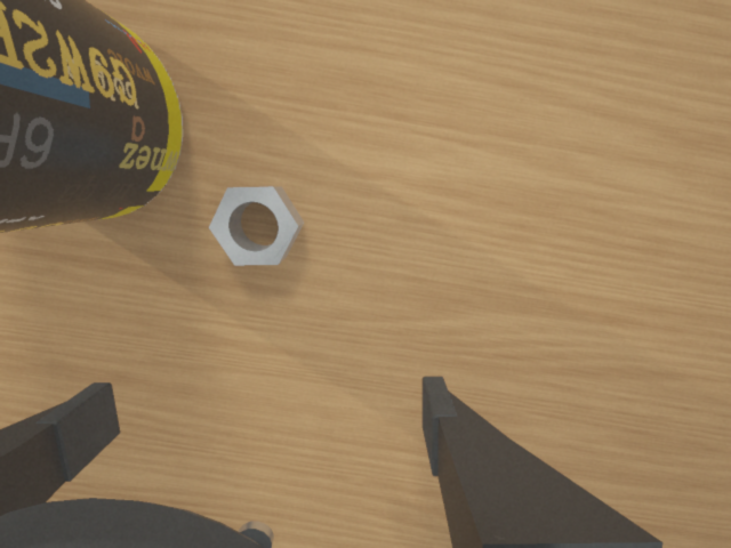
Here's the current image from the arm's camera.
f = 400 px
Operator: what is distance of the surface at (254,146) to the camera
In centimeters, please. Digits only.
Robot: 13.9
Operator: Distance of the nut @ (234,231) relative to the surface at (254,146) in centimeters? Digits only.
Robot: 3.0
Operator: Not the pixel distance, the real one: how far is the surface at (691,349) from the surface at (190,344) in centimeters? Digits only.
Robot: 19.6
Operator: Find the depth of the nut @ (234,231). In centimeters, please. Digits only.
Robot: 13.7
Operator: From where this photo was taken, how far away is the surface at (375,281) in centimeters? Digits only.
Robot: 14.9
